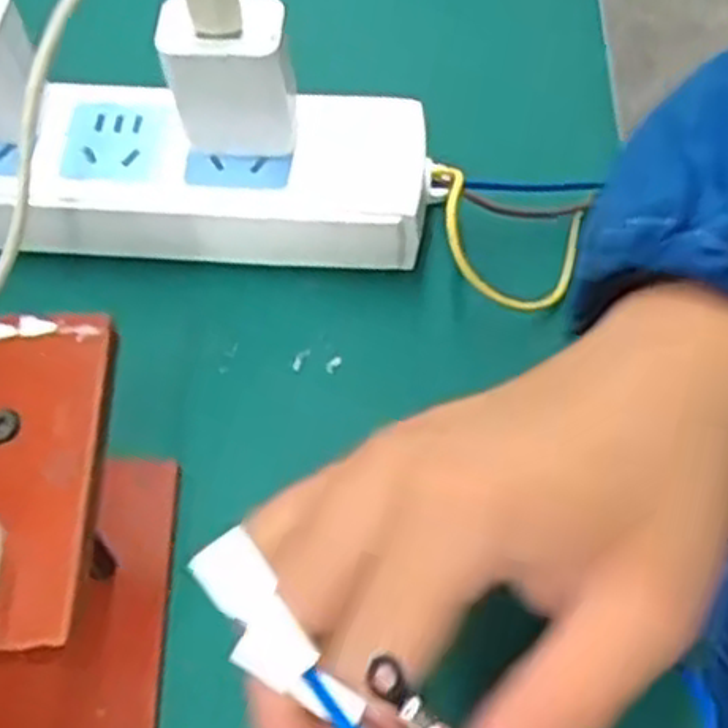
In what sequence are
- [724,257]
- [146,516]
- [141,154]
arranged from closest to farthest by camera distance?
[724,257]
[146,516]
[141,154]

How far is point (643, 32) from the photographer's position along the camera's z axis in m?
1.353

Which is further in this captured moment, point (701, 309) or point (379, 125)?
point (379, 125)

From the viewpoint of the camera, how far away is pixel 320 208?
0.316 metres

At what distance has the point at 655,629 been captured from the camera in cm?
22.4

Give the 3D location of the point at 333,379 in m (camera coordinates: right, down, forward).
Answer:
(-0.010, 0.005, 0.320)

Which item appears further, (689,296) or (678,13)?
(678,13)

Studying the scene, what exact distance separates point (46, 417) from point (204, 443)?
10.3cm

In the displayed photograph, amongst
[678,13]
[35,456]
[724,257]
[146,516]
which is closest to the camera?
[35,456]

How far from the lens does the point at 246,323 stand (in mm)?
328

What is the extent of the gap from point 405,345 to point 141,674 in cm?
12.7

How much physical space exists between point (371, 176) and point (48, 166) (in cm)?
10.3

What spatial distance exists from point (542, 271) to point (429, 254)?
4.0 cm

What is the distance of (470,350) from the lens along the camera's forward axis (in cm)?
32.7

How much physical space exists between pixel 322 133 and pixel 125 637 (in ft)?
0.541

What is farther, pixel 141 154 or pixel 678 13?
pixel 678 13

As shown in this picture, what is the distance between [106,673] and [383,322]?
13.4cm

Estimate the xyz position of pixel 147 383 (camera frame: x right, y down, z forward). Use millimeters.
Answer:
(-67, 6, 317)

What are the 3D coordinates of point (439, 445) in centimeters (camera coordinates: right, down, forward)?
(1.7, 1.8, 23.2)

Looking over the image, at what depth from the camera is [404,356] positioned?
0.325 m

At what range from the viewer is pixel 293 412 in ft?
1.037

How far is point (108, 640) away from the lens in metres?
0.279

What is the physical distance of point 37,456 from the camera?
205 mm
